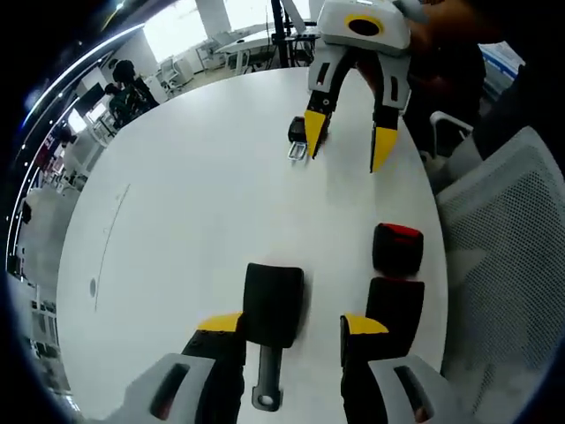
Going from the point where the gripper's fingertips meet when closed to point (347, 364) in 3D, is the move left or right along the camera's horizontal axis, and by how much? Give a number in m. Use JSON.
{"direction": "right", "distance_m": 0.020}

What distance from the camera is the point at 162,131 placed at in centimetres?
36.1

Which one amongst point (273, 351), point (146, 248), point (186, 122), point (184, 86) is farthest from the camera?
point (184, 86)

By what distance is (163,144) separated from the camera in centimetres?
32.7

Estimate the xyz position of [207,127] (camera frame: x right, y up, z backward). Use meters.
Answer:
(-0.170, 0.196, -0.316)

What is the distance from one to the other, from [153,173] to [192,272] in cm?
24.2

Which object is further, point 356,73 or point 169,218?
point 356,73

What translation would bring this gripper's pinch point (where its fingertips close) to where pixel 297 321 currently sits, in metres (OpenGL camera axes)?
(0.003, -0.031, -0.039)

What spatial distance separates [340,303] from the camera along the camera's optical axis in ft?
0.539

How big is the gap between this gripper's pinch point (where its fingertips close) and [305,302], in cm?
5.7

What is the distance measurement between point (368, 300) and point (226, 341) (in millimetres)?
127

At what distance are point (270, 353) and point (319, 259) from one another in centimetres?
10.6

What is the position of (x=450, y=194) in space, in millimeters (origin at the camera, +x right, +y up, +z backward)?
(207, 38, -174)

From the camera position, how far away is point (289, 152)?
0.236 metres

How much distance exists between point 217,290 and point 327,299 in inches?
4.56

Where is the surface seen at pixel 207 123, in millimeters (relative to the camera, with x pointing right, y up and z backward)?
(-176, 212, -324)

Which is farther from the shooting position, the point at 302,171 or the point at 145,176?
the point at 145,176

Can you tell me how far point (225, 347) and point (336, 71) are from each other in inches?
8.66

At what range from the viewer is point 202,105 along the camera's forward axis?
37.4 cm

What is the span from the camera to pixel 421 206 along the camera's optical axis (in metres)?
0.192

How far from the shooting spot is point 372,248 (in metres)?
0.173

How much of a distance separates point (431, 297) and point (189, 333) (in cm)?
27.4

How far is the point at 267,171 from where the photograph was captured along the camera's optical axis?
0.786 feet

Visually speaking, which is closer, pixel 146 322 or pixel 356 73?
pixel 146 322

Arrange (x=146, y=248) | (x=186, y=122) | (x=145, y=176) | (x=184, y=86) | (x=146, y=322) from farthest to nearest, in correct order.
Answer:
(x=184, y=86) > (x=186, y=122) > (x=145, y=176) > (x=146, y=248) > (x=146, y=322)

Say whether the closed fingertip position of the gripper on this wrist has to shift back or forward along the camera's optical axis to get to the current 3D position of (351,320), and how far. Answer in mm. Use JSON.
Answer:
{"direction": "back", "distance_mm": 24}

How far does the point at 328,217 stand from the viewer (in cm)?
20.2
